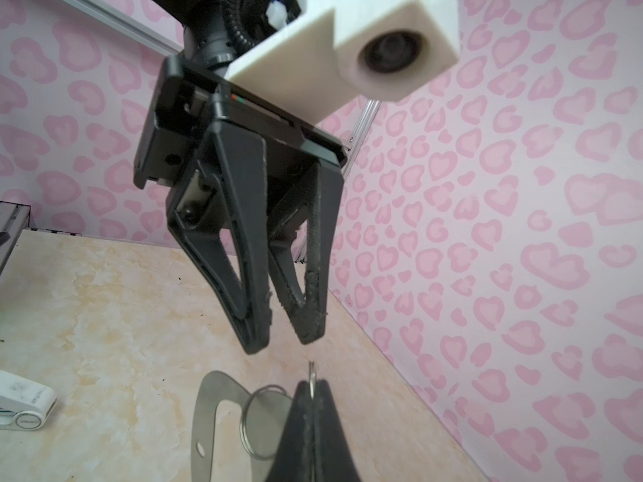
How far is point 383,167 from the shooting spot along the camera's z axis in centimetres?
82.7

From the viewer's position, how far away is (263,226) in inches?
4.17

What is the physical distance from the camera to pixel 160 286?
531 mm

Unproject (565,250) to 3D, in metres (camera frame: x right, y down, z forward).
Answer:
(0.443, 0.016, 0.510)

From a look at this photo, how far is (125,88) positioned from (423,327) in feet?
2.728

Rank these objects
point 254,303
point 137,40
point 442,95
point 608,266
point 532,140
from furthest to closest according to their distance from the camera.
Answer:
point 442,95 → point 532,140 → point 137,40 → point 608,266 → point 254,303

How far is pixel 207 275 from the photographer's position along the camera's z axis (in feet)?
0.400

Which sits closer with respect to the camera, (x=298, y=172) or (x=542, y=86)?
(x=298, y=172)

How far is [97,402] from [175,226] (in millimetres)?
330

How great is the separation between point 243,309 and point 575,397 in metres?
0.623

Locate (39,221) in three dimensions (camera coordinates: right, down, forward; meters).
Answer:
(-0.614, -0.040, 0.560)

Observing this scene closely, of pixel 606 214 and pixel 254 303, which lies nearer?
pixel 254 303

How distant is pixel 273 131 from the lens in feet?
0.400

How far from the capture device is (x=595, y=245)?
48.2 centimetres

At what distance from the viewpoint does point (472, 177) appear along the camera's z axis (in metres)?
0.643

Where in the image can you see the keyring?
(244,435)

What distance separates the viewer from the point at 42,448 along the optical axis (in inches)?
10.20

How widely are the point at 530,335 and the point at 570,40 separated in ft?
1.785
